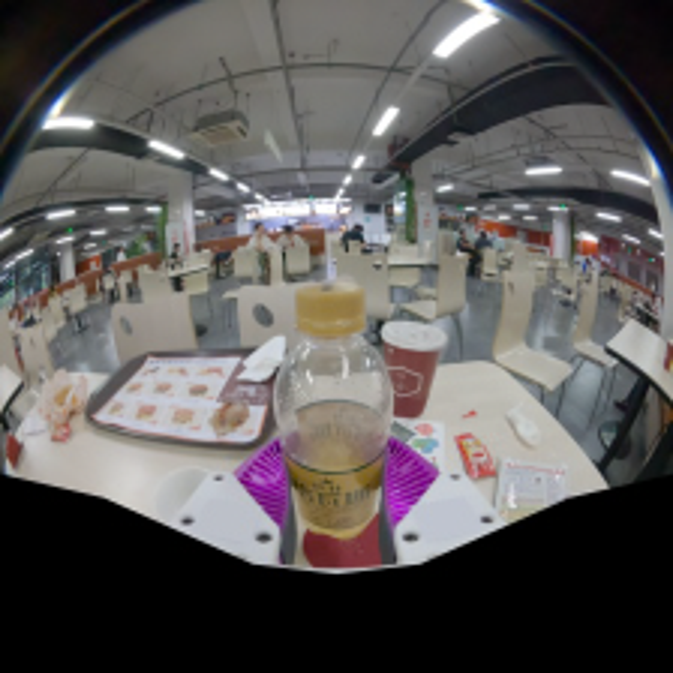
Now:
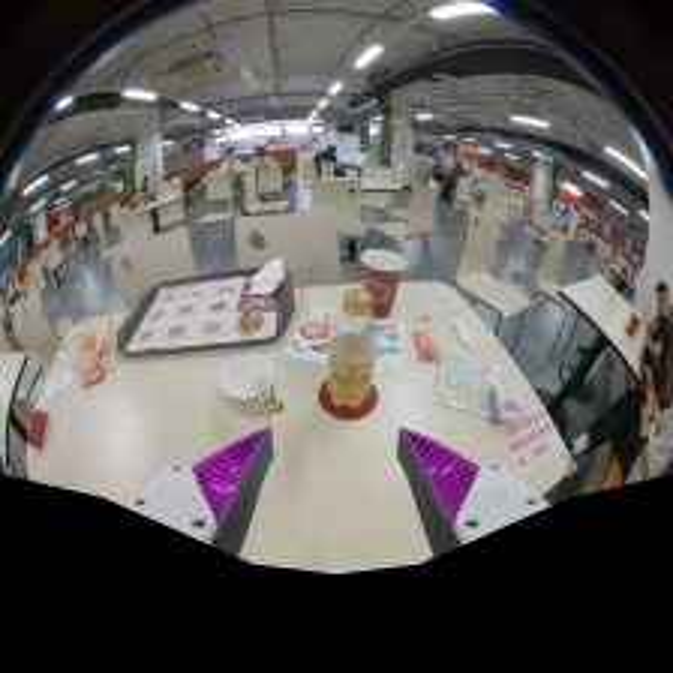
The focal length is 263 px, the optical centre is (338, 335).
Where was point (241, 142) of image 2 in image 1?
[272, 220]
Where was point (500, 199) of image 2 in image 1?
[526, 264]
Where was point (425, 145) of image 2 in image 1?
[448, 220]
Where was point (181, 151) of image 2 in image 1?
[213, 224]
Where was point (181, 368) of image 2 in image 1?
[139, 458]
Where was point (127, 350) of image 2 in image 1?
[94, 418]
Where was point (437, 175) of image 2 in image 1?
[462, 249]
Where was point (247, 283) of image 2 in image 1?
[240, 365]
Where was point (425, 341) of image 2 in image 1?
[472, 446]
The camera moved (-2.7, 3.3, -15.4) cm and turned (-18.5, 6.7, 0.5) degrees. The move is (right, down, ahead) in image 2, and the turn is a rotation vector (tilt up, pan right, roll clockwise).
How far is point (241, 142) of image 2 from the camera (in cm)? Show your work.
Same point in image 1: (272, 220)
Lens distortion: too large to triangulate
Depth ~ 548.8 cm
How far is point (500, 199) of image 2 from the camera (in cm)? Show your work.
Same point in image 1: (526, 264)
Lens distortion: too large to triangulate
Depth ~ 266.2 cm
